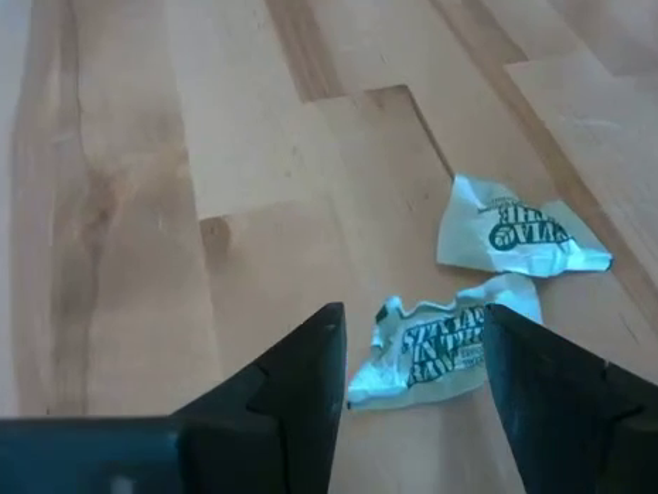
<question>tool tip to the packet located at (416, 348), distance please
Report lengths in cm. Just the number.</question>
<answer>1.6</answer>
